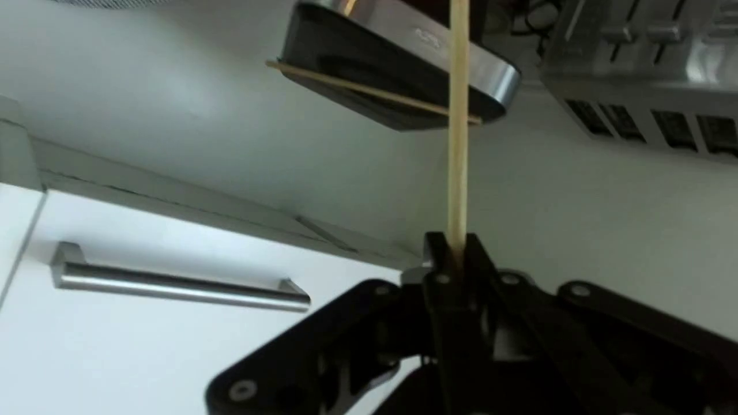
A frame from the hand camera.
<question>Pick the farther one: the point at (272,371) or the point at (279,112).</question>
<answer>Of the point at (272,371) and the point at (279,112), the more distant from the viewpoint is the point at (279,112).</answer>
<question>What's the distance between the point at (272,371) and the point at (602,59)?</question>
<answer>The segment joining the point at (272,371) and the point at (602,59) has a length of 0.542 meters.</answer>
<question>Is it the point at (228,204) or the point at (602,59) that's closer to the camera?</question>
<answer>In this photo, of the point at (228,204) and the point at (602,59), the one closer to the camera is the point at (602,59).</answer>
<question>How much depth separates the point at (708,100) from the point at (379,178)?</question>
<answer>The point at (379,178) is farther from the camera than the point at (708,100) by 0.445 meters.</answer>
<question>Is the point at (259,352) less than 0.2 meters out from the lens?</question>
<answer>Yep</answer>
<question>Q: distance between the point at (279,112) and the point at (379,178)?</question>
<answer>The 3D distance between the point at (279,112) and the point at (379,178) comes to 0.269 meters.</answer>
